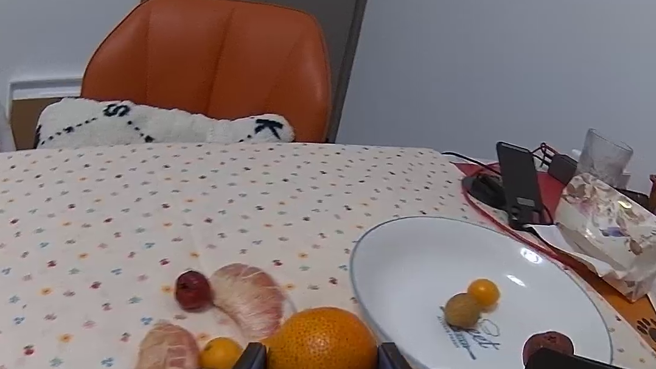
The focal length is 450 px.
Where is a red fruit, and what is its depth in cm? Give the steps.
Location: (191, 290)
Edges: (193, 271), (193, 311)
Span in the image = 311 - 271 = 40 px
True span: about 2.6 cm
Distance = focal length * true span / span in the image = 450 * 2.6 / 40 = 29.2 cm
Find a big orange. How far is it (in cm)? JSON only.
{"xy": [323, 351], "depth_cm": 13.9}
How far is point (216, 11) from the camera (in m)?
0.783
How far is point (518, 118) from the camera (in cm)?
107.9
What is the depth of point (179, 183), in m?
0.435
